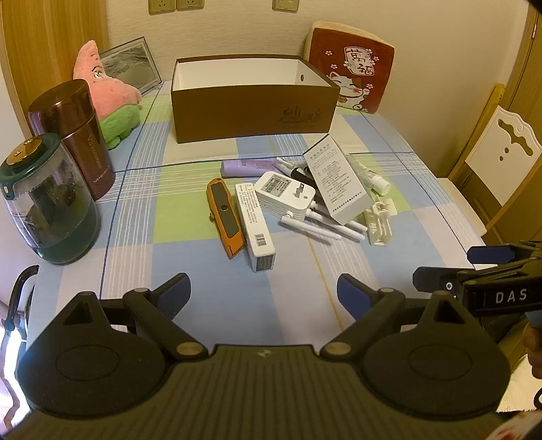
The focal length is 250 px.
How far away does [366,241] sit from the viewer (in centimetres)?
36.0

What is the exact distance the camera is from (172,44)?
2.032 ft

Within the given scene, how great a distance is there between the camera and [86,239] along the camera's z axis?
0.935 ft

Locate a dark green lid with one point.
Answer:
(50, 148)

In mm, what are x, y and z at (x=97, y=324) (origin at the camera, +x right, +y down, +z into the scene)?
(-53, 35, 62)

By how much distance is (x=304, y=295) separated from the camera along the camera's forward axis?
0.978 feet

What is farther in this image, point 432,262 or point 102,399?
point 432,262

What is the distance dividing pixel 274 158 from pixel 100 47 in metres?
0.602

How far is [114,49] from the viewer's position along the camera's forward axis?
0.483 metres

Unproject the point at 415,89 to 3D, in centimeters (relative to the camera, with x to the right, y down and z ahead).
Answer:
(70.3, -58.8, 91.8)

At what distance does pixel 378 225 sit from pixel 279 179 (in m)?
0.166

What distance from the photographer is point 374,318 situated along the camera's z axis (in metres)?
0.073

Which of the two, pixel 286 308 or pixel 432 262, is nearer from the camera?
pixel 286 308

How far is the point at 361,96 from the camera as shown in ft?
2.042

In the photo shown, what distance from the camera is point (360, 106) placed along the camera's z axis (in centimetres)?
64.8

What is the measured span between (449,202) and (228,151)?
1.579 ft

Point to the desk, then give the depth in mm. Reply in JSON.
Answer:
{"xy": [216, 298], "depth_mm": 286}

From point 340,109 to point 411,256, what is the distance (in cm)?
47.7

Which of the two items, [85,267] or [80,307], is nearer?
[80,307]
